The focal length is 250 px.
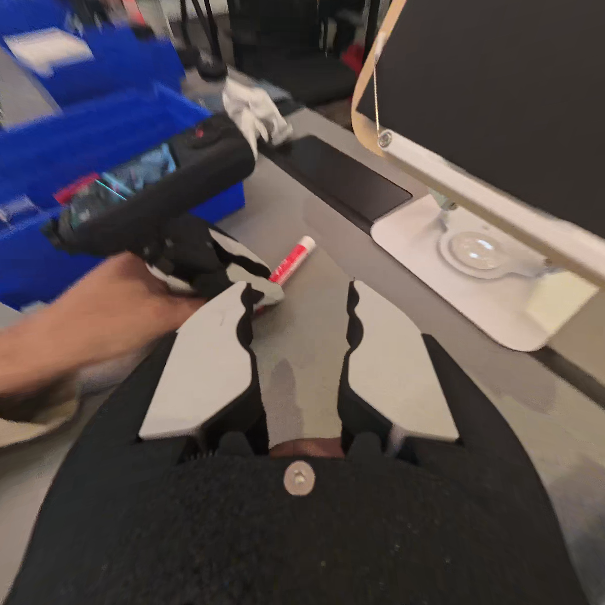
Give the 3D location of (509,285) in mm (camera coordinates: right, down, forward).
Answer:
(237, -20, 292)

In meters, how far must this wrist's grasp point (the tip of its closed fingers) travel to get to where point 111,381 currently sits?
0.226

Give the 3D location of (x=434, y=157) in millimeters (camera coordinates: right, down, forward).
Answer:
(103, -112, 197)

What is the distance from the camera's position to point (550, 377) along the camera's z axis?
0.238 meters

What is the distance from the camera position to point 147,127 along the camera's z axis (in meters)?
0.396

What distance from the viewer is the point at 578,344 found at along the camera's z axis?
0.255 metres

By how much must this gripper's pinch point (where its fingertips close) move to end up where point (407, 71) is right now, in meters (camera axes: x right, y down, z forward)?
(0.085, -0.175, 0.061)

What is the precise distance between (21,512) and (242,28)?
70.73 inches

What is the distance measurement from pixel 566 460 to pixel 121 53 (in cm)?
92.2

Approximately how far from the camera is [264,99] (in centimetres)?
42.6

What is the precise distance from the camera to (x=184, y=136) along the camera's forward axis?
146 millimetres

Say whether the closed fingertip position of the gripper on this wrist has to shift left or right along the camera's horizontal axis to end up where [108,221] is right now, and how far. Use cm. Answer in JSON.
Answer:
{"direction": "left", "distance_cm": 10.8}

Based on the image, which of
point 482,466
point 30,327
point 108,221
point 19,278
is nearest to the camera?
point 482,466

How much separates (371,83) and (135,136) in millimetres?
367

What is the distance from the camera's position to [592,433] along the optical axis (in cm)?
21.1

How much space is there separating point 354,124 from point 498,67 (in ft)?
0.394

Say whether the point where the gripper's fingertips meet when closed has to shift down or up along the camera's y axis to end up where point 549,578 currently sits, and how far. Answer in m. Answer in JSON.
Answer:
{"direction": "down", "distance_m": 0.055}

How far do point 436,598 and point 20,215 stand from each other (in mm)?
521

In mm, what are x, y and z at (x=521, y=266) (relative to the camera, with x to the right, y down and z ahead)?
(261, -43, 302)

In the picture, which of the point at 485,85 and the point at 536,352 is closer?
the point at 485,85

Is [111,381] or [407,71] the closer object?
[407,71]

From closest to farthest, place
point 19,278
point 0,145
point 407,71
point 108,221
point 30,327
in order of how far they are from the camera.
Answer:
point 108,221
point 30,327
point 407,71
point 19,278
point 0,145

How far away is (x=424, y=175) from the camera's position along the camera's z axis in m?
0.202

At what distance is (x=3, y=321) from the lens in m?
0.282

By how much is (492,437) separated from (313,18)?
1.977 meters

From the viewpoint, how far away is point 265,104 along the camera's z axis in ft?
1.410

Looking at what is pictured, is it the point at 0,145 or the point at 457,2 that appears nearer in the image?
the point at 457,2
